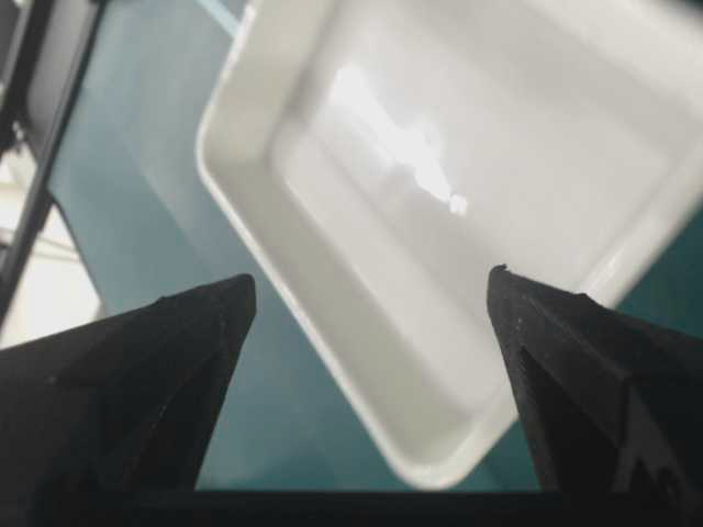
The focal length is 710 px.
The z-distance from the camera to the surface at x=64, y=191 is 686 millimeters.
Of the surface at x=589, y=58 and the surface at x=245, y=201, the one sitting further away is the surface at x=245, y=201.
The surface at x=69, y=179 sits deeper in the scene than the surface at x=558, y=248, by 371 millimeters.
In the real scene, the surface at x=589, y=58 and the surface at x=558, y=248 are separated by 81 millimeters, point to point.
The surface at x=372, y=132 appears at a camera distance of 387 millimeters.
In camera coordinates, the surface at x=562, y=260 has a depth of 307 millimeters.
